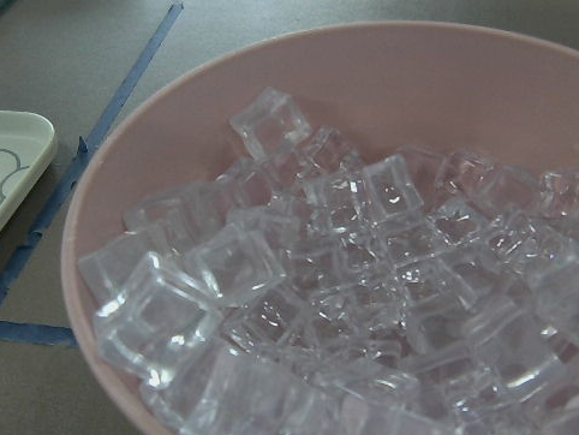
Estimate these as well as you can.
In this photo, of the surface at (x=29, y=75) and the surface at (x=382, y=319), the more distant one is the surface at (x=29, y=75).
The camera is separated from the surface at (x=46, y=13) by 486 millimetres.
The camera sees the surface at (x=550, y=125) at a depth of 223 millimetres.
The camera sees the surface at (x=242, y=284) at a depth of 185 millimetres.
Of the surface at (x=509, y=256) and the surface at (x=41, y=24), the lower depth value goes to the surface at (x=509, y=256).
